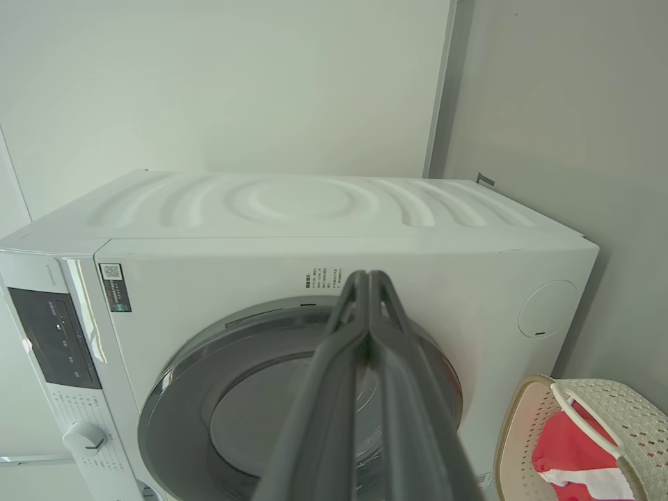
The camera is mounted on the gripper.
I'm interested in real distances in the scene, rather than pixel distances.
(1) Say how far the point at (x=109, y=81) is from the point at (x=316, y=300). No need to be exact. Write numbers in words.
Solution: seven hundred eleven millimetres
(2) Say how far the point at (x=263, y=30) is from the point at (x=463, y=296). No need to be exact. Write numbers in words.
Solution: six hundred ninety-one millimetres
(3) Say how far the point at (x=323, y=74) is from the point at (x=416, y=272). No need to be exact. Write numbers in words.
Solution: five hundred ninety-four millimetres
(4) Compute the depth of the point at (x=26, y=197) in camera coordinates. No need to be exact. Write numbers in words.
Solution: eight hundred twenty-nine millimetres
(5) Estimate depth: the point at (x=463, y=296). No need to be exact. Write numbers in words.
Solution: four hundred twenty-four millimetres
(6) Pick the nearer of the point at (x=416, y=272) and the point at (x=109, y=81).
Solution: the point at (x=416, y=272)
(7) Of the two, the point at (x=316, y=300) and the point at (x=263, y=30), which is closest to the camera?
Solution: the point at (x=316, y=300)
